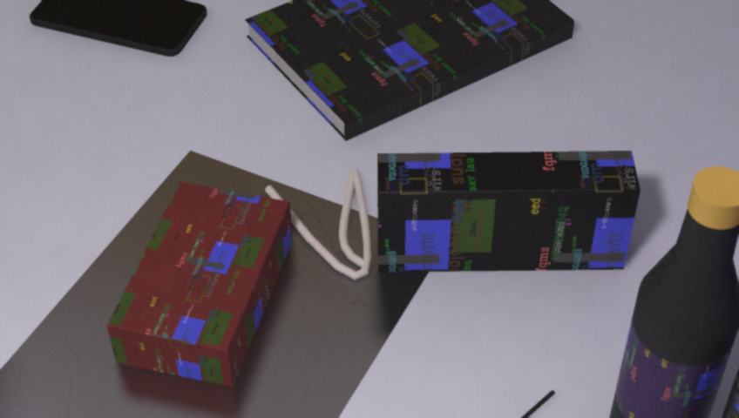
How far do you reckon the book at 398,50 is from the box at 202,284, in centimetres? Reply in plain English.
I get 31.1 cm.

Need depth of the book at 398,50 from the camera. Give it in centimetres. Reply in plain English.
Maybe 107.0 cm.

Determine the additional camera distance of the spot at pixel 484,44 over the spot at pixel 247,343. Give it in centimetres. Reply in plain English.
Roughly 20.5 cm farther from the camera.

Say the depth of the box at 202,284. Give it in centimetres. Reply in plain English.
Roughly 86.3 cm from the viewpoint.

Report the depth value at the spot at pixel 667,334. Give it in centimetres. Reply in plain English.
Around 71.1 cm.

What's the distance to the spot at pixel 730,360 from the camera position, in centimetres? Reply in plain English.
Somewhere near 86.7 cm.

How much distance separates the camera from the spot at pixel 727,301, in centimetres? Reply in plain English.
Around 69.9 cm.

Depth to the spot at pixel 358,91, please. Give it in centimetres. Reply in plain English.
The camera is 103.4 cm from the spot at pixel 358,91.

